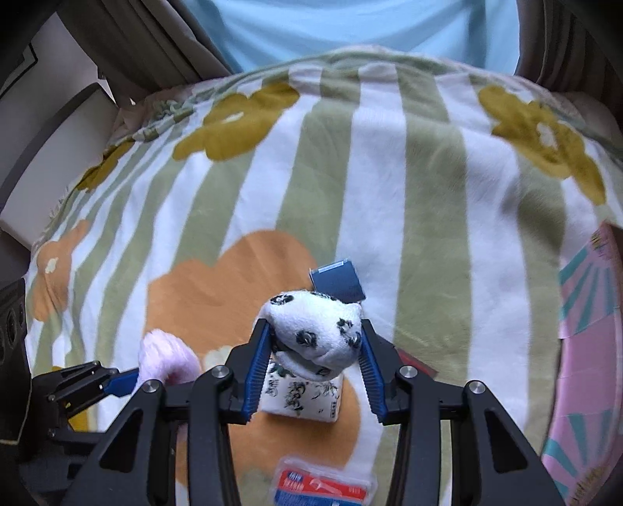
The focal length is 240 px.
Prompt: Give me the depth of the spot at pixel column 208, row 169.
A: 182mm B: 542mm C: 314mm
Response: C

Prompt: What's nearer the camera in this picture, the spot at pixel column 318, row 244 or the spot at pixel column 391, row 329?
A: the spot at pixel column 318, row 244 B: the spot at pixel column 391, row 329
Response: B

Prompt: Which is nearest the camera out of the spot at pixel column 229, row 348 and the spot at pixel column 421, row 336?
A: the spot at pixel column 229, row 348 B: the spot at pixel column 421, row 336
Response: B

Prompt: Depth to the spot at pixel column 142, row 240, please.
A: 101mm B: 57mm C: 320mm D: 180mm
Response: C

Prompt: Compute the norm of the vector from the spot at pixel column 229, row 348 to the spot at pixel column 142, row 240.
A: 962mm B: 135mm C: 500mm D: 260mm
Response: D

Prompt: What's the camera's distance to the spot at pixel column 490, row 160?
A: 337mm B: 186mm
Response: B

